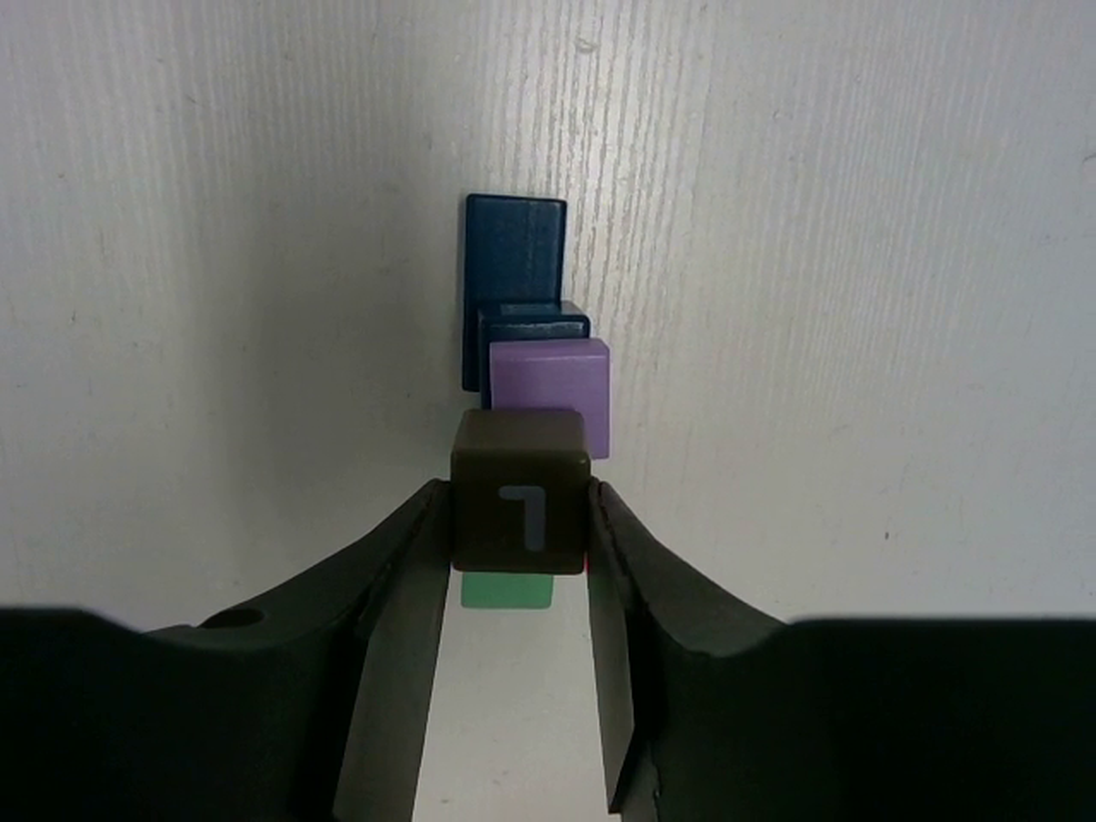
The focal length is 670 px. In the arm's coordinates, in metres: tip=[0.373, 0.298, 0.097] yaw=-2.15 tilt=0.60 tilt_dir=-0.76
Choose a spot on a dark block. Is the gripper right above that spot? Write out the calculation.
Dark block: pixel (519, 461)
Spot straight below the gripper: (520, 495)
Offset right in the picture ≈ -0.001 m
Offset up in the picture ≈ 0.010 m
Picture right, in the arm's axes = (cos(yaw), sin(yaw)) = (cos(-2.15), sin(-2.15)) = (-0.547, -0.837)
Picture up, in the arm's axes = (-sin(yaw), cos(yaw)) = (0.837, -0.547)
Move = offset right × picture right + offset up × picture up = -0.001 × (-0.547, -0.837) + 0.010 × (0.837, -0.547) = (0.009, -0.005) m
Target = tip + move = (0.373, 0.298) + (0.009, -0.005) = (0.382, 0.293) m
Length of the move = √(0.009² + (-0.005)²) = 0.010 m
Lined up (within 0.02 m)? 0.010 < 0.02, so yes
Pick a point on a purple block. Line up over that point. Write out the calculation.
Purple block: pixel (535, 372)
Spot straight below the gripper: (520, 495)
Offset right in the picture ≈ 0.005 m
Offset up in the picture ≈ 0.023 m
Picture right, in the arm's axes = (cos(yaw), sin(yaw)) = (cos(-2.15), sin(-2.15)) = (-0.547, -0.837)
Picture up, in the arm's axes = (-sin(yaw), cos(yaw)) = (0.837, -0.547)
Move = offset right × picture right + offset up × picture up = 0.005 × (-0.547, -0.837) + 0.023 × (0.837, -0.547) = (0.017, -0.017) m
Target = tip + move = (0.373, 0.298) + (0.017, -0.017) = (0.390, 0.281) m
Length of the move = √(0.017² + (-0.017)²) = 0.024 m
Lined up to begin with (within 0.02 m)? 0.024 ≥ 0.02, so no
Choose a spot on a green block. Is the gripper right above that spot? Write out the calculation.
Green block: pixel (519, 591)
Spot straight below the gripper: (520, 495)
Offset right in the picture ≈ 0.004 m
Offset up in the picture ≈ -0.058 m
Picture right, in the arm's axes = (cos(yaw), sin(yaw)) = (cos(-2.15), sin(-2.15)) = (-0.547, -0.837)
Picture up, in the arm's axes = (-sin(yaw), cos(yaw)) = (0.837, -0.547)
Move = offset right × picture right + offset up × picture up = 0.004 × (-0.547, -0.837) + (-0.058) × (0.837, -0.547) = (-0.051, 0.028) m
Target = tip + move = (0.373, 0.298) + (-0.051, 0.028) = (0.322, 0.326) m
Length of the move = √((-0.051)² + 0.028²) = 0.058 m
Lined up (within 0.02 m)? 0.058 ≥ 0.02, so no
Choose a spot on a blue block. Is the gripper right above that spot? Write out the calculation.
Blue block: pixel (511, 232)
Spot straight below the gripper: (520, 495)
Offset right in the picture ≈ 0.003 m
Offset up in the picture ≈ 0.054 m
Picture right, in the arm's axes = (cos(yaw), sin(yaw)) = (cos(-2.15), sin(-2.15)) = (-0.547, -0.837)
Picture up, in the arm's axes = (-sin(yaw), cos(yaw)) = (0.837, -0.547)
Move = offset right × picture right + offset up × picture up = 0.003 × (-0.547, -0.837) + 0.054 × (0.837, -0.547) = (0.044, -0.032) m
Target = tip + move = (0.373, 0.298) + (0.044, -0.032) = (0.417, 0.266) m
Length of the move = √(0.044² + (-0.032)²) = 0.054 m
Lined up (within 0.02 m)? 0.054 ≥ 0.02, so no
